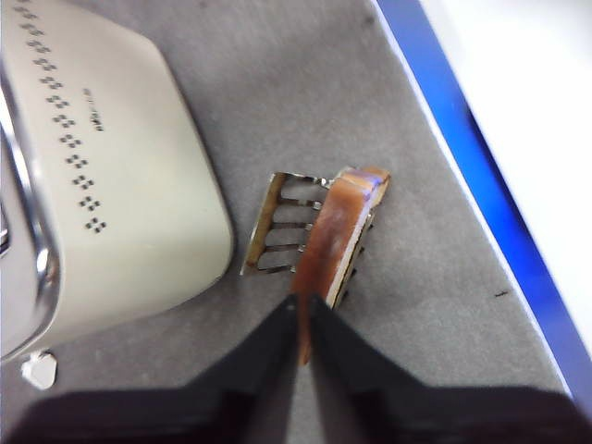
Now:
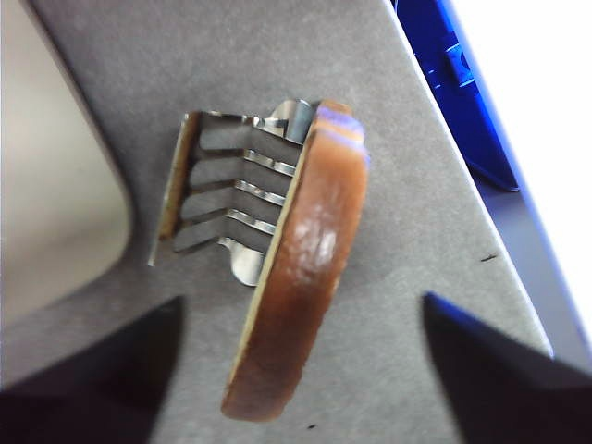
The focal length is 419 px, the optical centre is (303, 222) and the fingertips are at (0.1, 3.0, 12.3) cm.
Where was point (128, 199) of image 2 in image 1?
[232, 235]
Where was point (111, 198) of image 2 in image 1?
[220, 231]
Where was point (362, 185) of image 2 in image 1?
[361, 210]
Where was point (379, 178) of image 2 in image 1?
[412, 225]
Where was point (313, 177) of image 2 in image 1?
[328, 203]
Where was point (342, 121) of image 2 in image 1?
[364, 176]
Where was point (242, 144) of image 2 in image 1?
[313, 198]
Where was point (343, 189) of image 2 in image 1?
[349, 211]
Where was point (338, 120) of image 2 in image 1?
[359, 175]
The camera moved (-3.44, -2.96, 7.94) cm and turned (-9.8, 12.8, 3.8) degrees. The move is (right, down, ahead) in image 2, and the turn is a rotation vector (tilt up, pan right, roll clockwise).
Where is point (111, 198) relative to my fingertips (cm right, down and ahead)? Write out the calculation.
Match in image 1: (220, 231)
Lens distortion: small
Without the rotation = (220, 231) rotated by (9.8, -12.8, -3.8) degrees = (113, 166)
Disparity in y = 166 - 198 = -32 px
Pixels from centre = 166 - 222 = -56 px
Depth = (focal length · move down - pixels from centre · move ahead) / disparity = (419 · (-2.96) - (-56) · 7.94) / (-32) = (-1240.24 - (-444.64)) / (-32) = -795.6 / (-32) = 24.9 cm
Right of the camera = (x - centre x) · depth / focal length = (111 - 303) · 24.9 / 419 = -11.4 cm
Down from the camera = (y - centre y) · depth / focal length = (198 - 222) · 24.9 / 419 = -1.4 cm
From the fingertips = (right, down, depth) - fingertips = (-11.4, -1.4, 24.9) - (0.1, 3.0, 12.3) = (-11.5, -4.4, 12.6) cm
Would the fingertips close on that exact spot? no
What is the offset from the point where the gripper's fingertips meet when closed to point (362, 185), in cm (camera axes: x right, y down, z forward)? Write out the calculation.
Match in image 1: (361, 210)
Lens distortion: small
Without the rotation = (361, 210) rotated by (9.8, -12.8, -3.8) degrees = (264, 136)
Disparity in x = 264 - 362 = -98 px
Pixels from centre = 264 - 303 = -39 px
Depth = (focal length · move right - pixels from centre · move ahead) / disparity = (419 · (-3.44) - (-39) · 7.94) / (-98) = (-1441.36 - (-309.66)) / (-98) = -1131.7 / (-98) = 11.5 cm
Right of the camera = (x - centre x) · depth / focal length = (362 - 303) · 11.5 / 419 = 1.6 cm
Down from the camera = (y - centre y) · depth / focal length = (185 - 222) · 11.5 / 419 = -1.0 cm
From the fingertips = (right, down, depth) - fingertips = (1.6, -1.0, 11.5) - (0.1, 3.0, 12.3) = (1.5, -4.0, -0.8) cm
Would the fingertips close on that exact spot? no
